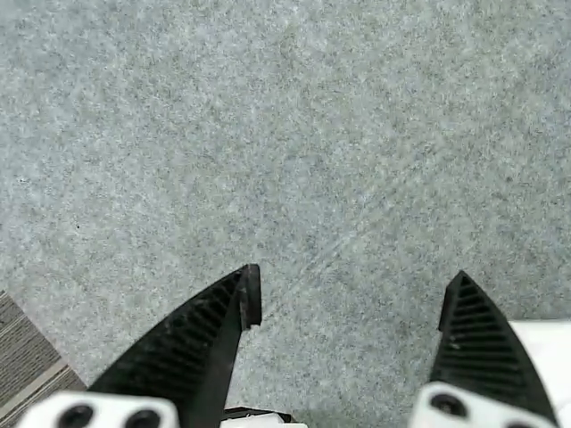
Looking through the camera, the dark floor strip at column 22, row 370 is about 55.1 centimeters away.
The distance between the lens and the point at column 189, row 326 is 10.1 centimeters.
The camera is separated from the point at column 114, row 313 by 27.9 centimeters.
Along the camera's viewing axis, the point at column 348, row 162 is 27.5 centimeters out.
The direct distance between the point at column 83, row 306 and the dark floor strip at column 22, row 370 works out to 37.5 centimeters.
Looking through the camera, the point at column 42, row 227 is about 28.1 centimeters away.
